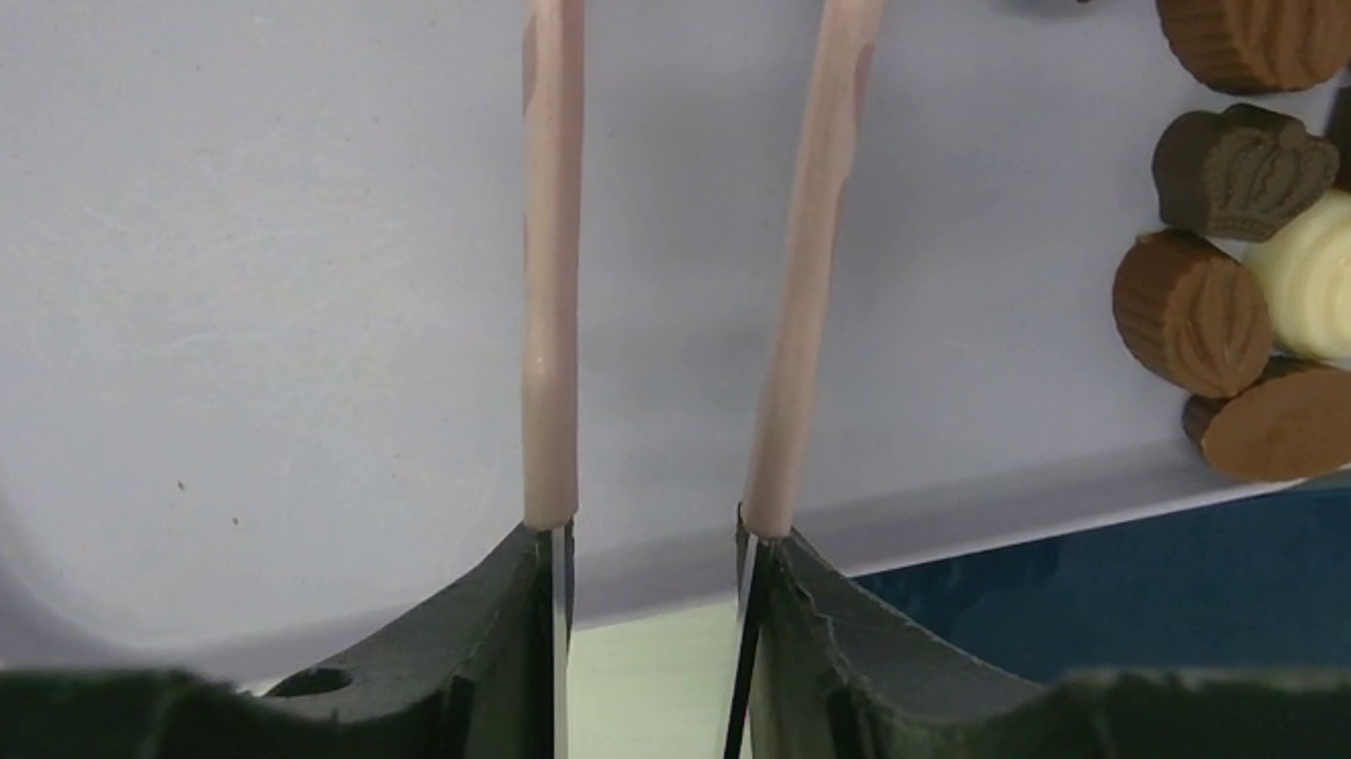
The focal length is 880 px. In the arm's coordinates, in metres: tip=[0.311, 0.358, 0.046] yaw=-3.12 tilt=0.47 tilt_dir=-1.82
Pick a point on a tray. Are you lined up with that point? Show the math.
Tray: at (164, 130)
Where the gripper would land: (634, 432)
Error right in the picture ~ -0.078 m
Error up in the picture ~ 0.061 m
Picture right, in the arm's axes = (cos(yaw), sin(yaw)) = (cos(-3.12), sin(-3.12)) = (-1.000, -0.022)
Picture up, in the arm's axes = (-sin(yaw), cos(yaw)) = (0.022, -1.000)
Move = error right * picture right + error up * picture up = -0.078 * (-1.000, -0.022) + 0.061 * (0.022, -1.000) = (0.079, -0.059) m
Goal = tip + move = (0.311, 0.358) + (0.079, -0.059) = (0.390, 0.299) m
Length of the move = sqrt(0.079**2 + (-0.059)**2) = 0.099 m
Lined up (within 0.02 m)? 0.099 >= 0.02, so no
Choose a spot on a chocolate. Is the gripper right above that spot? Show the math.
Chocolate: at (1242, 169)
Where the gripper would land: (634, 432)
Error right in the picture ~ 0.106 m
Error up in the picture ~ 0.053 m
Picture right, in the arm's axes = (cos(yaw), sin(yaw)) = (cos(-3.12), sin(-3.12)) = (-1.000, -0.022)
Picture up, in the arm's axes = (-sin(yaw), cos(yaw)) = (0.022, -1.000)
Move = error right * picture right + error up * picture up = 0.106 * (-1.000, -0.022) + 0.053 * (0.022, -1.000) = (-0.105, -0.055) m
Goal = tip + move = (0.311, 0.358) + (-0.105, -0.055) = (0.206, 0.303) m
Length of the move = sqrt((-0.105)**2 + (-0.055)**2) = 0.119 m
Lined up (within 0.02 m)? 0.119 >= 0.02, so no
